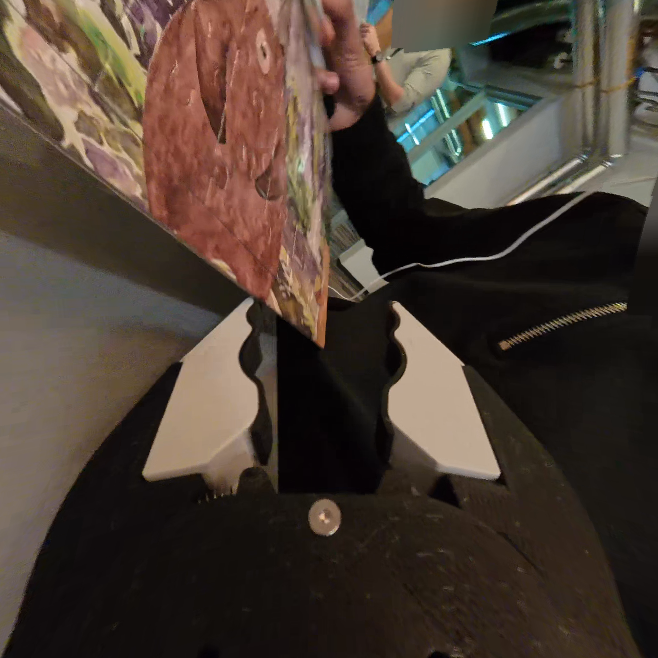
Where along the depth axis is the spot at pixel (141, 110), counting from the camera in cm?
around 8.0 cm

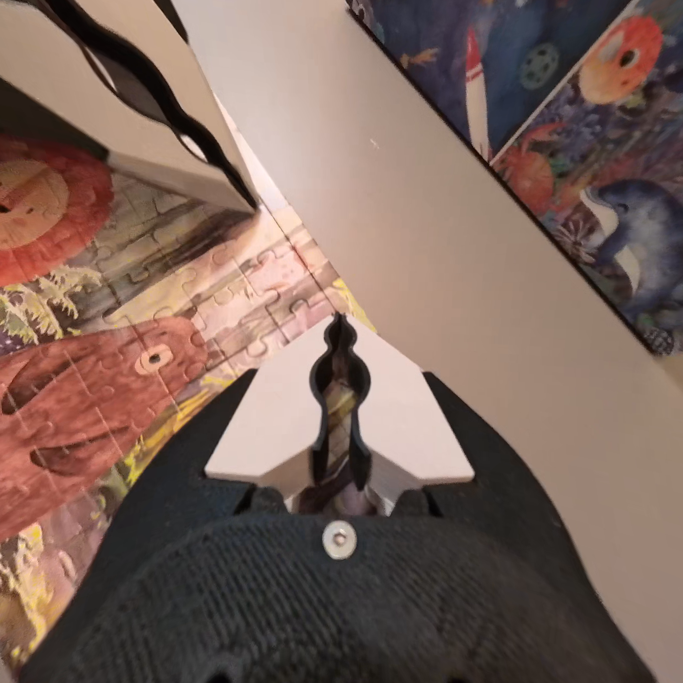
Where along the depth axis is the spot at pixel (470, 427), counting from the camera in cm?
around 7.5 cm

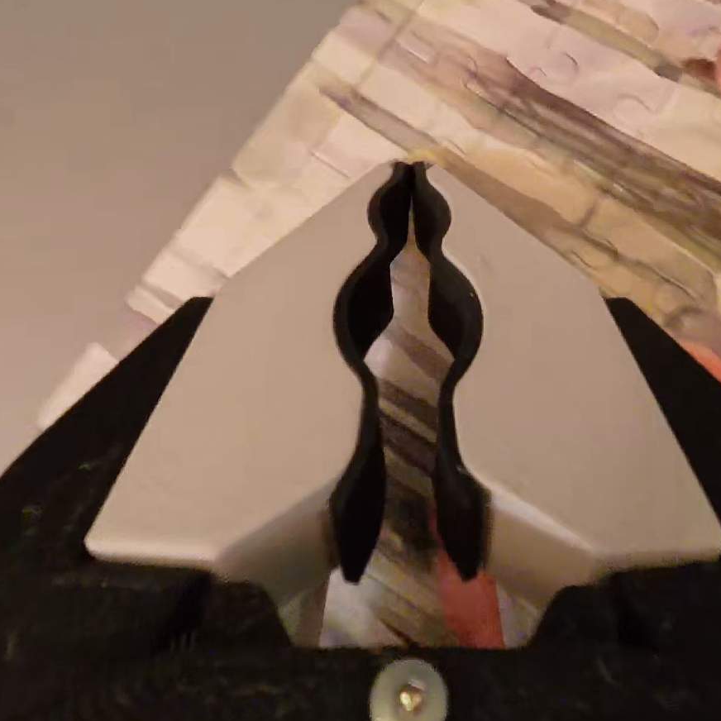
Where along the depth axis is the spot at pixel (115, 55), counting from the camera in cm?
around 15.2 cm

